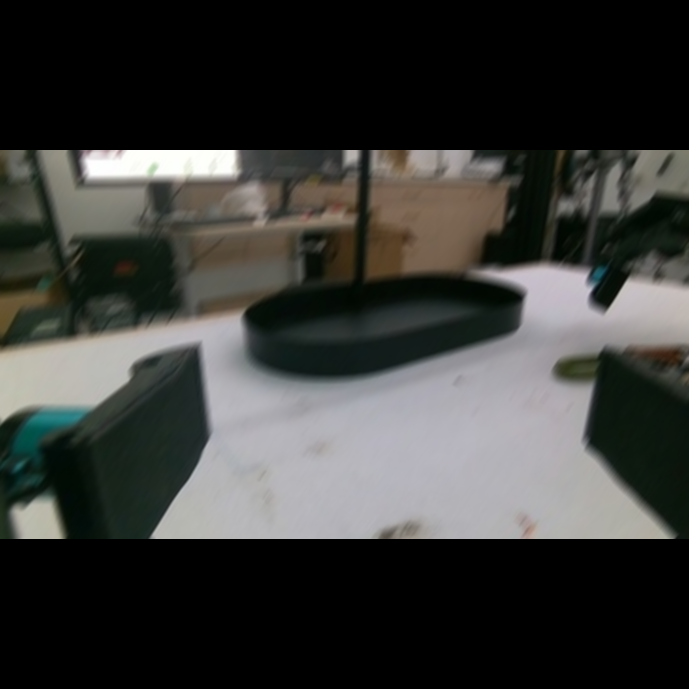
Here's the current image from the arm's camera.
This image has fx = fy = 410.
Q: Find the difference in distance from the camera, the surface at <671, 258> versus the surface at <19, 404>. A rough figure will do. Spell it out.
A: Five centimetres
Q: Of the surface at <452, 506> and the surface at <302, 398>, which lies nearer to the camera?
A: The surface at <452, 506>
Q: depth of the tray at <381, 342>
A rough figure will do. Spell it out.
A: Thirty-one centimetres
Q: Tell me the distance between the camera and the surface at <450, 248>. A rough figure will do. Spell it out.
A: Two hundred seventy-eight centimetres
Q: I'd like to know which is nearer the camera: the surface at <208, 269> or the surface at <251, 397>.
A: The surface at <251, 397>
